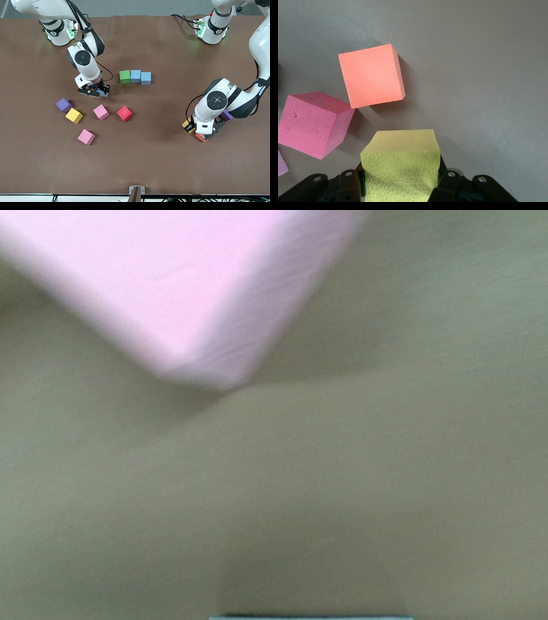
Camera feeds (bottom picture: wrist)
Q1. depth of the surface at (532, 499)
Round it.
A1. approximately 17 cm

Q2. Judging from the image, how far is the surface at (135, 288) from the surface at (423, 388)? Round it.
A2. approximately 9 cm

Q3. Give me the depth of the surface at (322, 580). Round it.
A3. approximately 18 cm

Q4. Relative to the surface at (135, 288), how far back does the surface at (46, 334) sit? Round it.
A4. approximately 6 cm

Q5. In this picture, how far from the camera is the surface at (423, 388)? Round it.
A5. approximately 18 cm

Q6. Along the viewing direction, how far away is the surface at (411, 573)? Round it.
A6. approximately 18 cm

